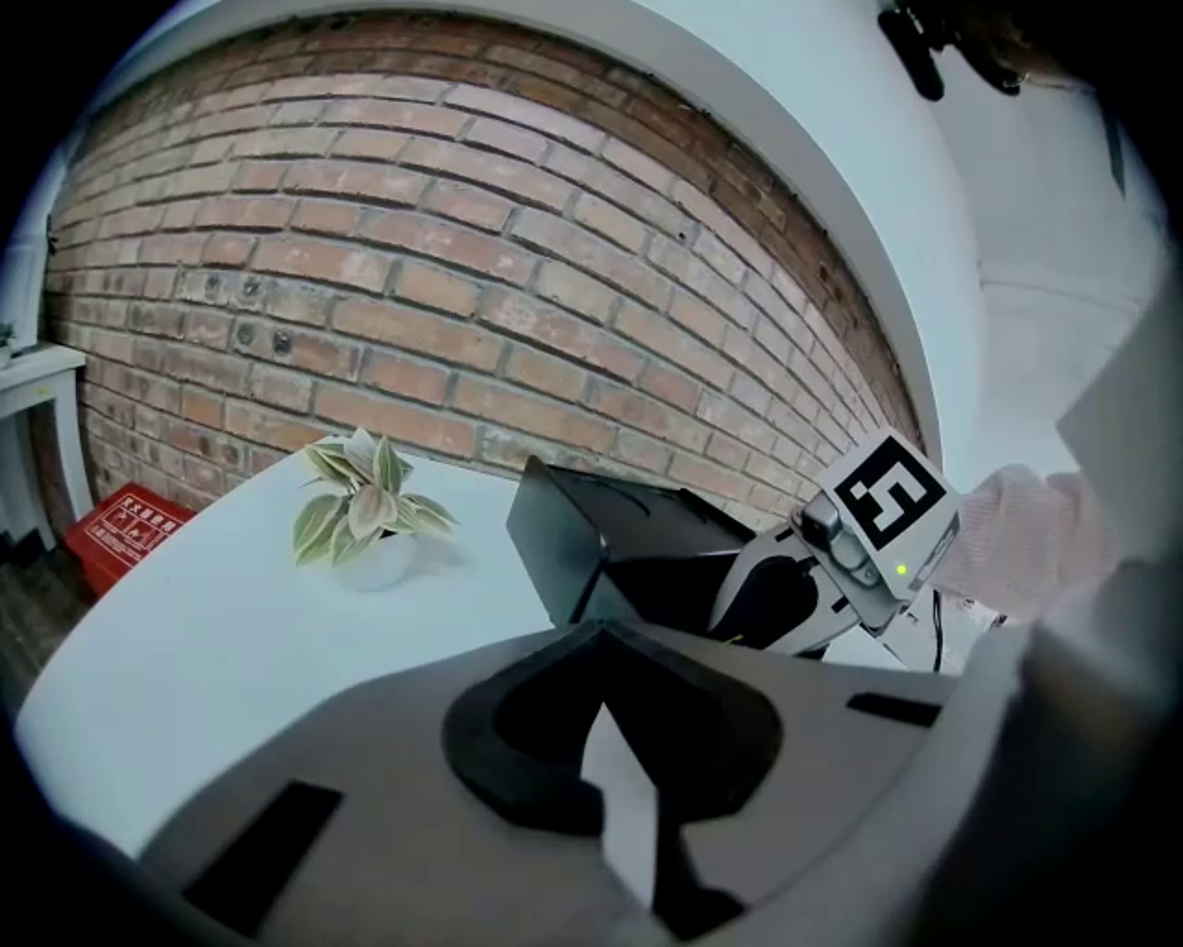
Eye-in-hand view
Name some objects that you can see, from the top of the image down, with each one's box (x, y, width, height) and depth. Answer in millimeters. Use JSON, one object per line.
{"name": "potted plant", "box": [292, 427, 163, 163], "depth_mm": 108}
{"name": "black box", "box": [506, 457, 248, 179], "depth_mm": 166}

